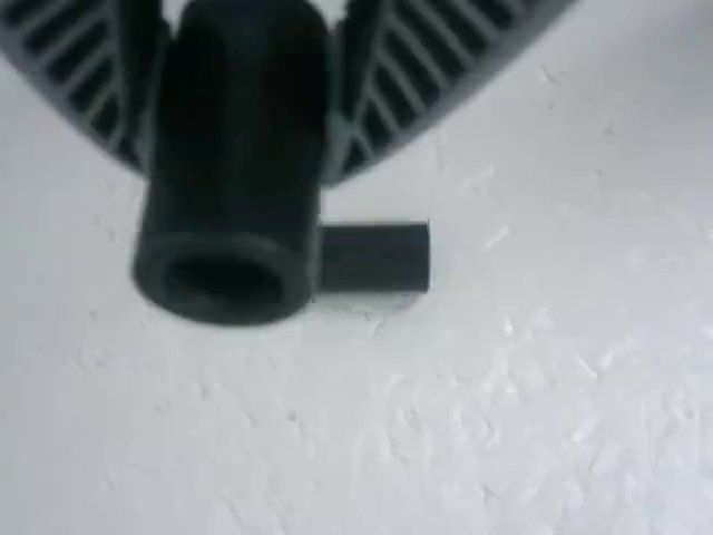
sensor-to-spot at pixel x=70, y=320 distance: 10.2 inches.
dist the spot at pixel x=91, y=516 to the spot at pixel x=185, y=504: 2.0 inches.
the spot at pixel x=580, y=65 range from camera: 9.8 inches.
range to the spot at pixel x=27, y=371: 10.4 inches.
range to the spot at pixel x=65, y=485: 10.8 inches.
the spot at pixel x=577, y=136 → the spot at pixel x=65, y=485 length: 12.9 inches.
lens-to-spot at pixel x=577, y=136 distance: 10.1 inches.
